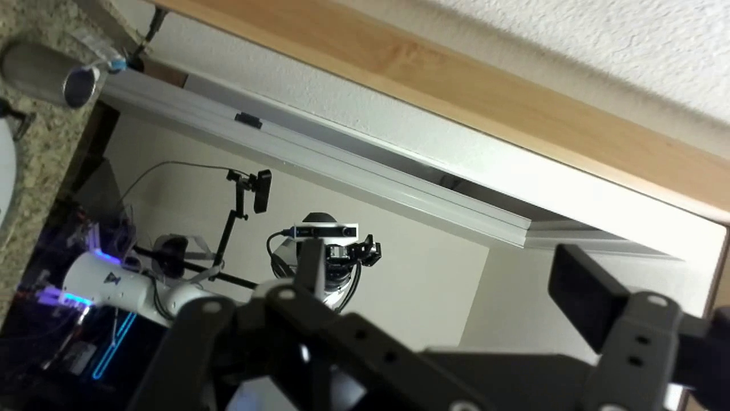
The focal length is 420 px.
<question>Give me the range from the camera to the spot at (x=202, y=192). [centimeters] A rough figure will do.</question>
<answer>207 cm</answer>
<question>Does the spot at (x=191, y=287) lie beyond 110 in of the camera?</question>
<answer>nope</answer>
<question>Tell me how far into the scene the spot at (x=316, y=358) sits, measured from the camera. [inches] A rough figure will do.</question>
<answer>4 in</answer>
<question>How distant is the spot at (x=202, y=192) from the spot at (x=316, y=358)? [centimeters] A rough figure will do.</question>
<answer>213 cm</answer>
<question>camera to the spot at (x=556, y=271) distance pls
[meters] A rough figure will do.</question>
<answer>0.16 m</answer>
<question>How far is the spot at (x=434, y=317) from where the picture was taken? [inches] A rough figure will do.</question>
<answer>88 in</answer>
